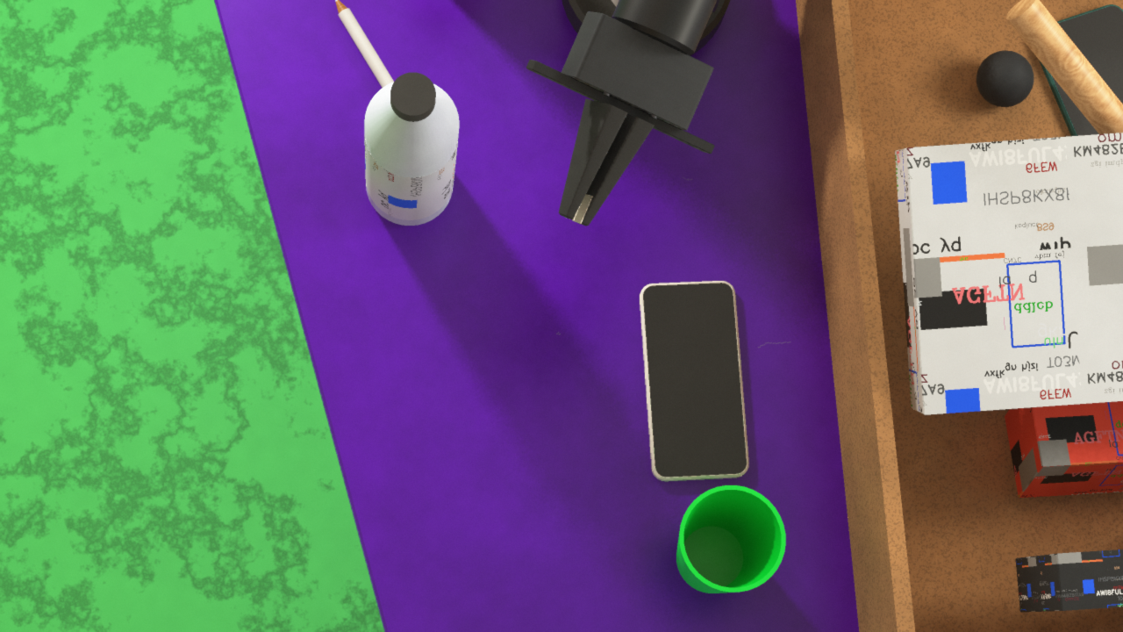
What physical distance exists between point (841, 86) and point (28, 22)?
127.4 cm

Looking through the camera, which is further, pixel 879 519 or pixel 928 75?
pixel 928 75

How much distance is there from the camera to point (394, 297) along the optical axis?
5.487ft

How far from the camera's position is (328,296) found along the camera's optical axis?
5.475ft

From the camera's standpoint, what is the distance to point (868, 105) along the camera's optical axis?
173.3cm

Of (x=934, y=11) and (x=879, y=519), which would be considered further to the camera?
(x=934, y=11)

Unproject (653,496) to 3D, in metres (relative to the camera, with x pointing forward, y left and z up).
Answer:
(1.653, -0.067, -0.131)

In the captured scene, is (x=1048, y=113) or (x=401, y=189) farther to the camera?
(x=1048, y=113)

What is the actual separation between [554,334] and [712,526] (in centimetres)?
18.2

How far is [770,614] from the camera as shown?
1639 mm

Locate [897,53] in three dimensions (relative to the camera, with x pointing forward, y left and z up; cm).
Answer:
(174.4, -25.8, 20.1)

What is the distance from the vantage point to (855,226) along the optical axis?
1586 mm

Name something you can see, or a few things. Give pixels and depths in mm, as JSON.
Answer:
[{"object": "ball", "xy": [1004, 78], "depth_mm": 1702}, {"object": "bottle", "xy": [411, 149], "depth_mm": 1533}]

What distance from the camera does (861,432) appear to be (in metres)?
1.60

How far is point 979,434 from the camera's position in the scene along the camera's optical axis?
5.509ft

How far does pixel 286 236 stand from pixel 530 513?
272 millimetres

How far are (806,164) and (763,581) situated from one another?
1.143ft

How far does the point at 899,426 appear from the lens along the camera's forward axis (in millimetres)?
1676
